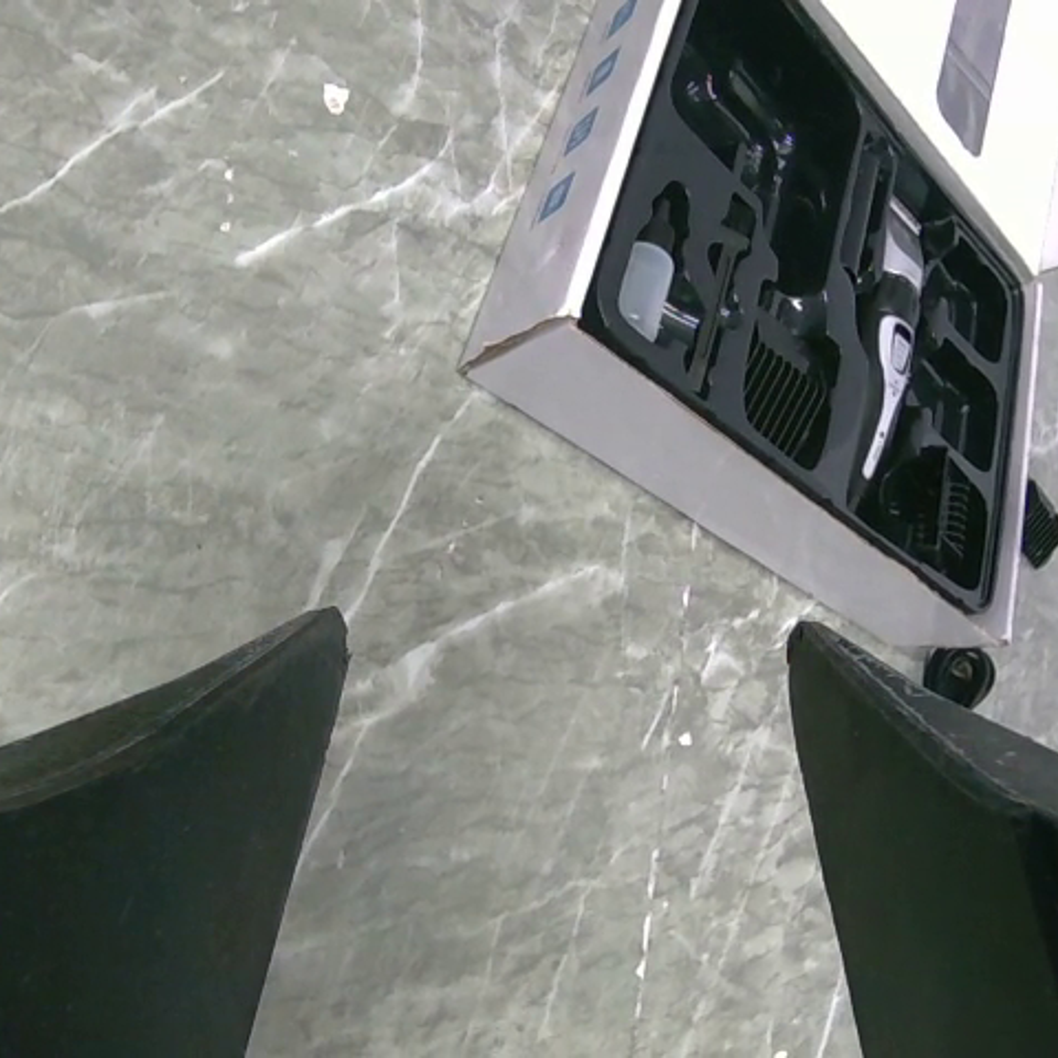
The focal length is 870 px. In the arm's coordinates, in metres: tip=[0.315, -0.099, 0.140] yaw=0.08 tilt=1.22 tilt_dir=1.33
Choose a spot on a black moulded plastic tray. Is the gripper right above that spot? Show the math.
Black moulded plastic tray: pixel (825, 164)
Where the gripper would land: (287, 665)
Gap right in the image: about 0.196 m
Gap up in the image: about 0.224 m
Image right, in the arm's axes = (cos(yaw), sin(yaw)) = (cos(0.08), sin(0.08)) = (0.997, 0.080)
Image up, in the arm's axes = (-sin(yaw), cos(yaw)) = (-0.080, 0.997)
Move = gap right * image right + gap up * image up = 0.196 * (0.997, 0.080) + 0.224 * (-0.080, 0.997) = (0.177, 0.239) m
Goal = tip + move = (0.315, -0.099) + (0.177, 0.239) = (0.492, 0.140) m
Distance to move = sqrt(0.177^2 + 0.239^2) = 0.297 m
Lined up (within 0.02 m)? 0.297 >= 0.02, so no
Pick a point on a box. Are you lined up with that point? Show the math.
Box: pixel (995, 131)
Where the gripper would land: (287, 665)
Gap right in the image: about 0.303 m
Gap up in the image: about 0.280 m
Image right, in the arm's axes = (cos(yaw), sin(yaw)) = (cos(0.08), sin(0.08)) = (0.997, 0.080)
Image up, in the arm's axes = (-sin(yaw), cos(yaw)) = (-0.080, 0.997)
Move = gap right * image right + gap up * image up = 0.303 * (0.997, 0.080) + 0.280 * (-0.080, 0.997) = (0.280, 0.303) m
Goal = tip + move = (0.315, -0.099) + (0.280, 0.303) = (0.595, 0.204) m
Distance to move = sqrt(0.280^2 + 0.303^2) = 0.413 m
Lined up (within 0.02 m)? 0.413 >= 0.02, so no
